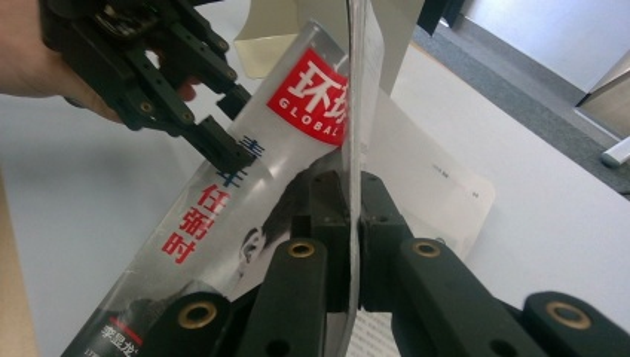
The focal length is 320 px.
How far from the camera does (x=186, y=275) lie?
0.202m

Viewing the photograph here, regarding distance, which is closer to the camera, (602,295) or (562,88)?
(602,295)

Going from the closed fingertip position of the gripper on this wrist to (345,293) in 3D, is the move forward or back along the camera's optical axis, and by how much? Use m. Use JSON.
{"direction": "back", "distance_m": 0.033}

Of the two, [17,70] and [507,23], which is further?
[507,23]

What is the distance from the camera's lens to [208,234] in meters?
0.211

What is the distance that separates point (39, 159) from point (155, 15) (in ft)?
0.732

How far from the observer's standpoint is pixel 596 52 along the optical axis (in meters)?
1.389

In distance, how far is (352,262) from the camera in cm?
7.9

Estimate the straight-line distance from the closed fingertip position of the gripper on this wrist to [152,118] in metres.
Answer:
0.118

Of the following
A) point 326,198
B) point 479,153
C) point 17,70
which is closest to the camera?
point 326,198

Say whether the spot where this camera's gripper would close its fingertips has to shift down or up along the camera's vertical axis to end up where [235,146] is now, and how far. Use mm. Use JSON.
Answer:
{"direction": "up", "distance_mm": 26}

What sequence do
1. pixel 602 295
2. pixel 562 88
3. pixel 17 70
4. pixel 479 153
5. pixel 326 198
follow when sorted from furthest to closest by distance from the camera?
1. pixel 562 88
2. pixel 479 153
3. pixel 602 295
4. pixel 17 70
5. pixel 326 198

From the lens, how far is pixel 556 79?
5.081ft

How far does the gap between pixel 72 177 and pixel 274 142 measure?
21.5 cm

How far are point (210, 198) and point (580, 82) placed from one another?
1.876 meters

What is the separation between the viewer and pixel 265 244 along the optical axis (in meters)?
0.211

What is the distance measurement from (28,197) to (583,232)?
51.1 centimetres

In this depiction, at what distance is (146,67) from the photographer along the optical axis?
175mm

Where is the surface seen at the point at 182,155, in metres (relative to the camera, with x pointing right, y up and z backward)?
(-0.133, 0.023, -0.323)

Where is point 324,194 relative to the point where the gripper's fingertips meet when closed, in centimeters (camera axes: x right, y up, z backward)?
(-0.6, 0.2, 1.6)

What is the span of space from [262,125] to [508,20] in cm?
190.3

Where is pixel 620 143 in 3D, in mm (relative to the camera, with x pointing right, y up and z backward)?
(1300, 147, -1364)

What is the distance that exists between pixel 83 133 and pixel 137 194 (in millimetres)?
106

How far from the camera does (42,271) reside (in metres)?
0.246

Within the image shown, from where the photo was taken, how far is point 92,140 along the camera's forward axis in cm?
32.6

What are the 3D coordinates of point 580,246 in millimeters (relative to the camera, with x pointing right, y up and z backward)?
(247, -63, -298)
